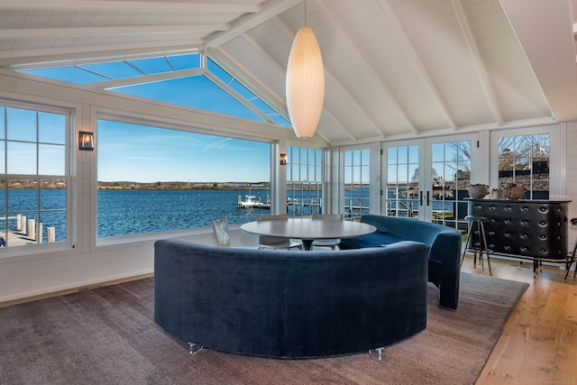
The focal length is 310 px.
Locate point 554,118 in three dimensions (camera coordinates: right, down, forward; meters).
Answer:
(3.83, -1.06, 4.42)

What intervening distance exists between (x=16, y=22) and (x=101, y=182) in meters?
2.11

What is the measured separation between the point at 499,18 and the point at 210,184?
528 centimetres

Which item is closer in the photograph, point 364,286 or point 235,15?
point 364,286

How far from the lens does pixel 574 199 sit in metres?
4.45

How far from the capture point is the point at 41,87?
3.47 meters

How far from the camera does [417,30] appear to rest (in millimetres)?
3760

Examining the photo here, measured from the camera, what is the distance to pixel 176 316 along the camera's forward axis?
216 cm

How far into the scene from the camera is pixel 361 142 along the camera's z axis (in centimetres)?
671

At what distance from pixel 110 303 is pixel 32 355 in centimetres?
99

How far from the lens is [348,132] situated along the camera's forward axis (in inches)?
255

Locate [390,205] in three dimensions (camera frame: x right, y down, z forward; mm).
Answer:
(2124, 262, 6383)

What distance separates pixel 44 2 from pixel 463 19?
3934 millimetres

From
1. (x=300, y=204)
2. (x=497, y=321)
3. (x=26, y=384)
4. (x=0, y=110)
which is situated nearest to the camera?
(x=26, y=384)

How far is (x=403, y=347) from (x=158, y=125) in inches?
165

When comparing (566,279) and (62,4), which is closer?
(62,4)

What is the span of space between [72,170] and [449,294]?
444 cm

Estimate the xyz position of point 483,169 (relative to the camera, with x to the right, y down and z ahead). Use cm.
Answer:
(330, -38, 520)

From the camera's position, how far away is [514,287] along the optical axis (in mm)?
3717

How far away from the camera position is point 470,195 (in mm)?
4762

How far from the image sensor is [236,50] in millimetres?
4957

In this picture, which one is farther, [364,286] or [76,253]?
[76,253]

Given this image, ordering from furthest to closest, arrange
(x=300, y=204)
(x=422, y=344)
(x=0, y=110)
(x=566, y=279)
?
(x=300, y=204)
(x=566, y=279)
(x=0, y=110)
(x=422, y=344)
